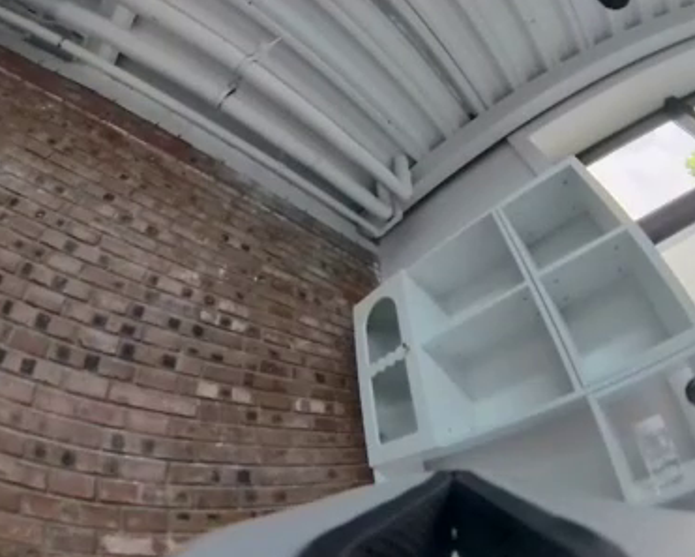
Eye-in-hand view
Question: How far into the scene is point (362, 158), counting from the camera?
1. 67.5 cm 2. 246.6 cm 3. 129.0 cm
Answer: 3.

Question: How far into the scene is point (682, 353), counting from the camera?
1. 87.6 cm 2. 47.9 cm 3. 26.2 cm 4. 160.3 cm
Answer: 3.

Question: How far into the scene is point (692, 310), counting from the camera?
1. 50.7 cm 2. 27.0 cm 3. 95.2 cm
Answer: 2.

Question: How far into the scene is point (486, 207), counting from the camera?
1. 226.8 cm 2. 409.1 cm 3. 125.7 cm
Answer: 3.

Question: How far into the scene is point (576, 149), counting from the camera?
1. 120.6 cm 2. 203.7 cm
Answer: 1.

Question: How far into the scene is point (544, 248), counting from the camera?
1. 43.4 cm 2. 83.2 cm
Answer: 2.

